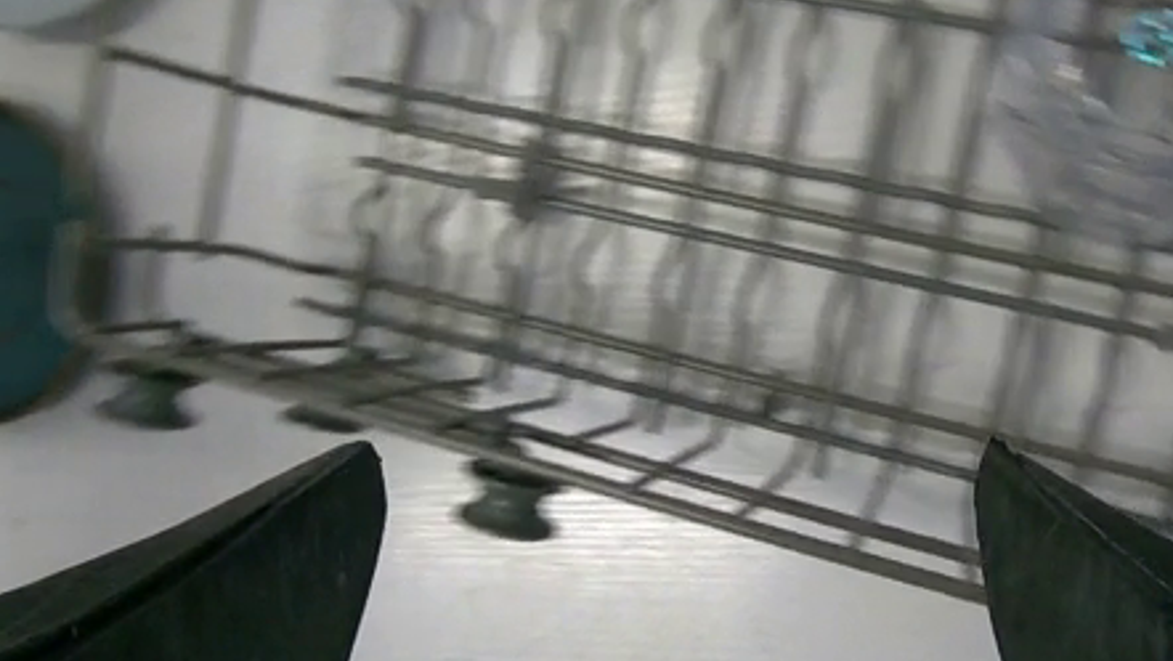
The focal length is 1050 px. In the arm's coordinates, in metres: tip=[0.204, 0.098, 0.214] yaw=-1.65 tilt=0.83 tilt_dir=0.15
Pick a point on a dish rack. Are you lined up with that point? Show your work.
Dish rack: pixel (717, 242)
Spot straight below the gripper: (854, 353)
Offset right in the picture ≈ -0.047 m
Offset up in the picture ≈ 0.036 m
Picture right, in the arm's axes = (cos(yaw), sin(yaw)) = (cos(-1.65), sin(-1.65)) = (-0.079, -0.997)
Picture up, in the arm's axes = (-sin(yaw), cos(yaw)) = (0.997, -0.079)
Move = offset right × picture right + offset up × picture up = -0.047 × (-0.079, -0.997) + 0.036 × (0.997, -0.079) = (0.040, 0.044) m
Goal = tip + move = (0.204, 0.098) + (0.040, 0.044) = (0.244, 0.142) m
Length of the move = √(0.040² + 0.044²) = 0.059 m
Lined up (within 0.02 m)? 0.059 ≥ 0.02, so no
